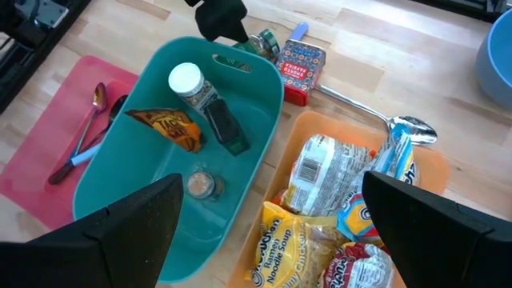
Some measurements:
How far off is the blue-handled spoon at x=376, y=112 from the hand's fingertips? About 33.5 cm
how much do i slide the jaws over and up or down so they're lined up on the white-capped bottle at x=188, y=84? Left by 9.6 cm; up by 0.8 cm
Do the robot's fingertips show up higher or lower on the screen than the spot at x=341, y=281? Higher
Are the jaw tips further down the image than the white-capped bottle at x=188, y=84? Yes
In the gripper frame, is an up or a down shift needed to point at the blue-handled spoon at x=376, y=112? Down
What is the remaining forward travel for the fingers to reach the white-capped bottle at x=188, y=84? About 24.3 cm
